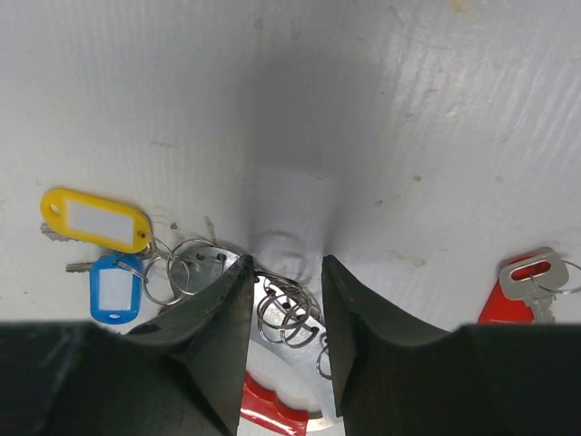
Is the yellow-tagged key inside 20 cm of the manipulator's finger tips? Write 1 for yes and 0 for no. 1
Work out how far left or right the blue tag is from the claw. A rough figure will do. I'd say 8 cm to the left.
